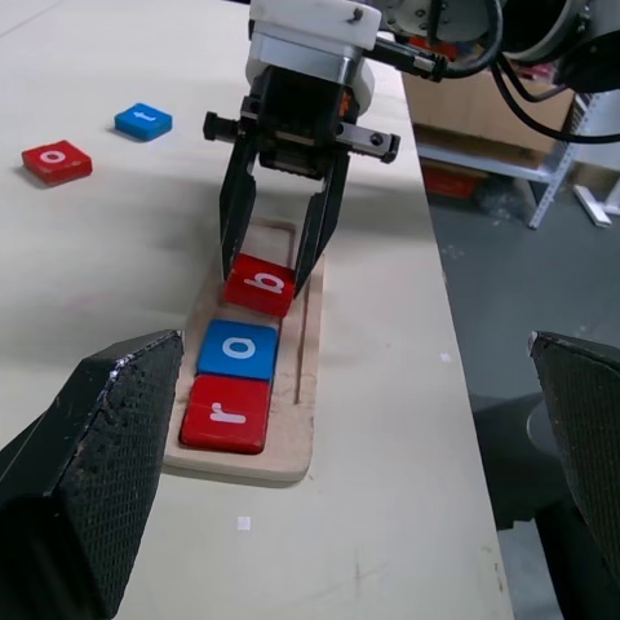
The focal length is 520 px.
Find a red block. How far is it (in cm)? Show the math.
Pixel: (60, 162)
Edges: (29, 170), (86, 156)
Size in pixels = √((86 − 29)² + (170 − 156)²) = 59 px
Physical size ≈ 3.6 cm
Depth = focal length × physical size ÷ size in pixels = 520 × 3.6 ÷ 59 = 31.7 cm
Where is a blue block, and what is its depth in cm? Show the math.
Pixel: (238, 349)
Edges: (203, 345), (276, 354)
Size in pixels = √((276 − 203)² + (354 − 345)²) = 74 px
Physical size ≈ 3.4 cm
Depth = focal length × physical size ÷ size in pixels = 520 × 3.4 ÷ 74 = 23.9 cm
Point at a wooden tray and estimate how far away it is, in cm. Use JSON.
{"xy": [283, 461], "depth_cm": 20.7}
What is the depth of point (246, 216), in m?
0.253
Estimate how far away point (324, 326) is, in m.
0.271
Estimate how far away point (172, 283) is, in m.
0.277
